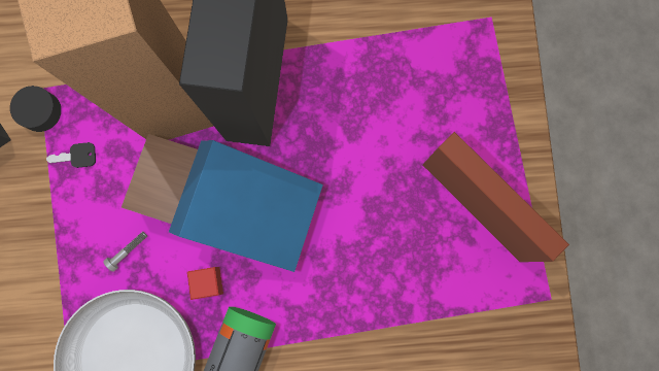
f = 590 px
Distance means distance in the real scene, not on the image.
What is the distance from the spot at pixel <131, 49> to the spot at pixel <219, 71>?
6.4 centimeters
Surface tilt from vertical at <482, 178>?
90°
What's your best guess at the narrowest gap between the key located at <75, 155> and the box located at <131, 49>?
6.1 centimeters
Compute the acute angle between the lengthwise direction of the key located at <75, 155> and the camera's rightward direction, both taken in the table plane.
7°
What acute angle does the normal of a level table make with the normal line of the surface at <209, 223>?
32°
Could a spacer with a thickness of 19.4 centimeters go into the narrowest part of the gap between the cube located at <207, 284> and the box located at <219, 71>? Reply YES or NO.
NO
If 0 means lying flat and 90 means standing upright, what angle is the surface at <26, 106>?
0°
